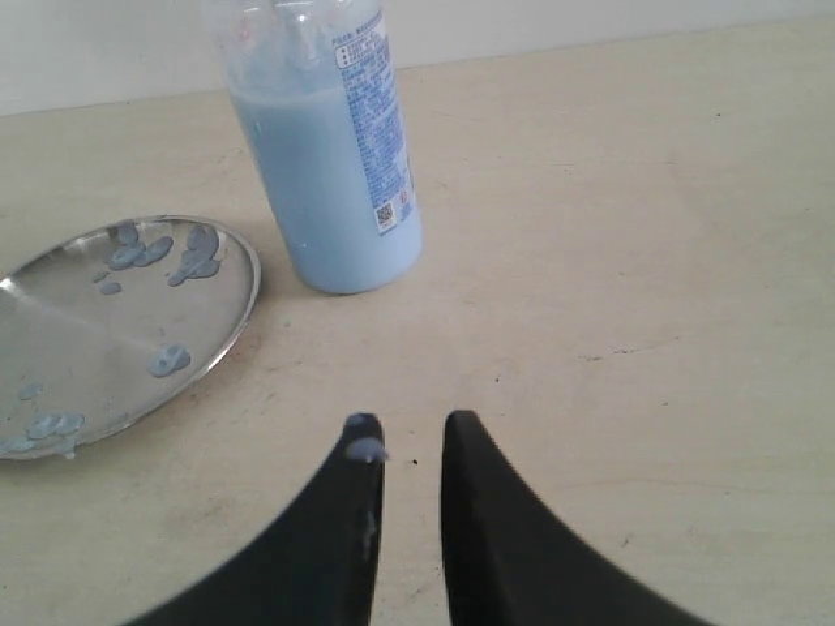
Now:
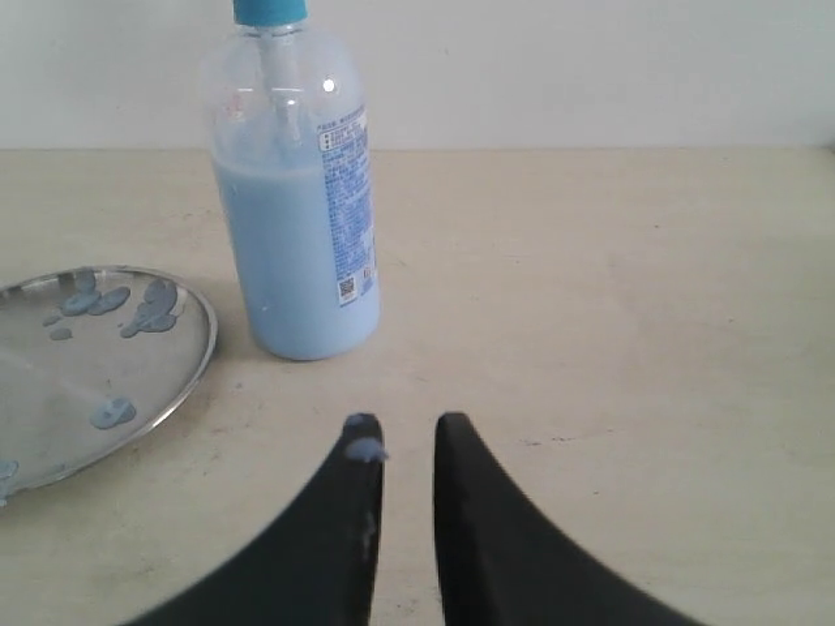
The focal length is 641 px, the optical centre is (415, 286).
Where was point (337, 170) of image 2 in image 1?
[359, 88]
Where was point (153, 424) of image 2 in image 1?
[207, 369]
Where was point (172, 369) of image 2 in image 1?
[221, 313]
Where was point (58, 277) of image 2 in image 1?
[101, 232]
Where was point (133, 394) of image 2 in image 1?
[186, 341]
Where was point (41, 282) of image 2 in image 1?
[83, 240]
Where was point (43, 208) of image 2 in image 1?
[82, 165]
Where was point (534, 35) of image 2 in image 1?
out of view
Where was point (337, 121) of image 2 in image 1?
[353, 33]
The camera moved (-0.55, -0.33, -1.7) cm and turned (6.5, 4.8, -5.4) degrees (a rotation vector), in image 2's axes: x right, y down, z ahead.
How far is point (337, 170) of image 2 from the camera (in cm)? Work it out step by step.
In image 1: (359, 88)
Lens distortion: small
Corrected for the turn = (359, 88) rotated by (-6.5, -4.8, 5.4) degrees = (322, 157)
Disparity in x = 322 - 337 = -15 px
Pixels from centre = 322 - 415 = -93 px
Depth = (focal length * move right - pixels from centre * move ahead) / disparity = (641 * (-0.55) - (-93) * (-1.7)) / (-15) = (-352.55 - 158.1) / (-15) = -510.65 / (-15) = 34.0 cm
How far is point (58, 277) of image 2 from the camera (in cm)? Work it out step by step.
In image 1: (101, 232)
Lens distortion: small
Corrected for the turn = (101, 232) rotated by (-6.5, -4.8, 5.4) degrees = (37, 271)
Disparity in x = 37 - 58 = -21 px
Pixels from centre = 37 - 415 = -378 px
Depth = (focal length * move right - pixels from centre * move ahead) / disparity = (641 * (-0.55) - (-378) * (-1.7)) / (-21) = (-352.55 - 642.6) / (-21) = -995.15 / (-21) = 47.4 cm
